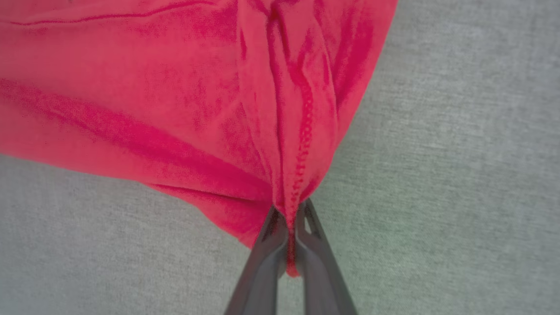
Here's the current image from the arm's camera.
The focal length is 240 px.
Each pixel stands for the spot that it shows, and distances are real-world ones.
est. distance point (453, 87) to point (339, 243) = 91 millimeters
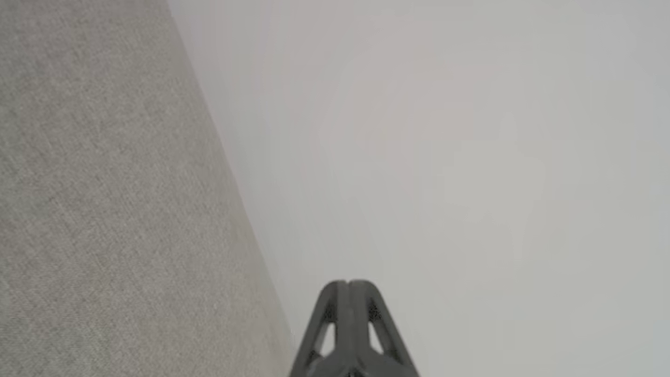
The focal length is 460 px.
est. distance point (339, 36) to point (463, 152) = 209 millimeters
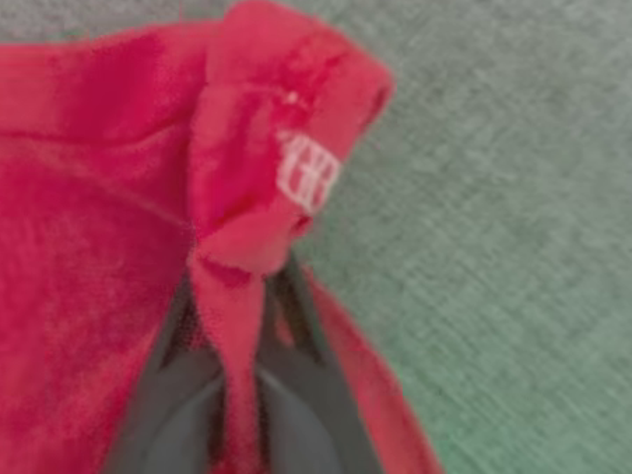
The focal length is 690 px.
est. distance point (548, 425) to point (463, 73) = 56 millimeters
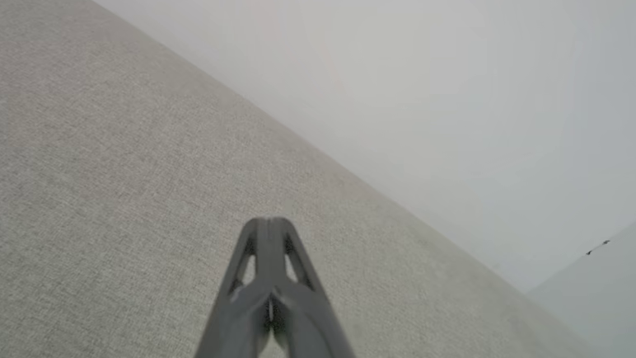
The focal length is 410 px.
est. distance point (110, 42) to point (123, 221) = 233 millimeters
